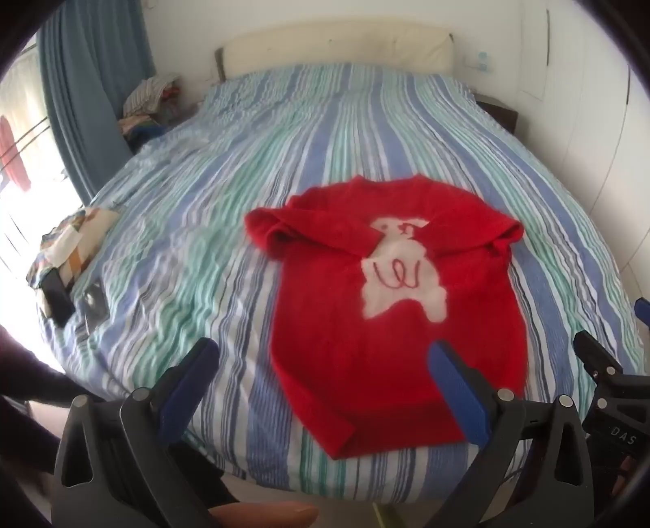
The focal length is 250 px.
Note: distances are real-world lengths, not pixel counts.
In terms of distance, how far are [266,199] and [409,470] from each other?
0.501 metres

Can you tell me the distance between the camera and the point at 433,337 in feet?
0.874

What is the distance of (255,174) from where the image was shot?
0.563m

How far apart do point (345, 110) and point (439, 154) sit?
54.2 cm

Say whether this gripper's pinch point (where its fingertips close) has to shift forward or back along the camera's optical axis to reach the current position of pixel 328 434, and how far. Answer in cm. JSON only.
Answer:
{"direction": "forward", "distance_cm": 7.3}

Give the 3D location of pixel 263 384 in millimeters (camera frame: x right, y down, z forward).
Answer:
(-65, 130, 257)

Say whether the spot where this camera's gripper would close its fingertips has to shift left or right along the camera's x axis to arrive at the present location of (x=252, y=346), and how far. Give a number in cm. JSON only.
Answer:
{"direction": "left", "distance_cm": 8.4}

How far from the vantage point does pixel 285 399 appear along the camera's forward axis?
0.805ft

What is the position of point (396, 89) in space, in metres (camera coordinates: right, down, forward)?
(0.403, -0.957, 1.040)

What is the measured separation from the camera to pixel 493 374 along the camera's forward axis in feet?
0.749

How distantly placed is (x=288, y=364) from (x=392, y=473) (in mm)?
170

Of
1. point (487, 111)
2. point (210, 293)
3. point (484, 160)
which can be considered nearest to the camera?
point (210, 293)

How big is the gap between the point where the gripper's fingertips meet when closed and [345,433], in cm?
14.4

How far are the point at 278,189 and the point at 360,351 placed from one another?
376 mm

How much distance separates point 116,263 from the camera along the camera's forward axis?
1.380 feet

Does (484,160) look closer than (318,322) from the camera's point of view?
No

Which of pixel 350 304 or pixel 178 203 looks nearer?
pixel 350 304

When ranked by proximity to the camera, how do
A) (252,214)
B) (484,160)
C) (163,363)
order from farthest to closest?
(484,160), (252,214), (163,363)

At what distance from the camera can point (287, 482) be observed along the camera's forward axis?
0.630 ft

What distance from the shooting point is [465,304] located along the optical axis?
0.288m

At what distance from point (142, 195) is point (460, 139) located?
1003 mm

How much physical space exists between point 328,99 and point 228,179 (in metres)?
0.799

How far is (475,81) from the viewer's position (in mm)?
1190

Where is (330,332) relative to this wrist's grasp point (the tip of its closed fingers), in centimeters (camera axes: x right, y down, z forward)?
(1.1, 4.0, 16.2)

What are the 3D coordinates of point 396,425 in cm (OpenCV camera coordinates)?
(7.7, 16.0, 21.3)

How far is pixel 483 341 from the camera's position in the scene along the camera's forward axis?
0.254 meters

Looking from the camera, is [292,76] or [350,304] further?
[292,76]
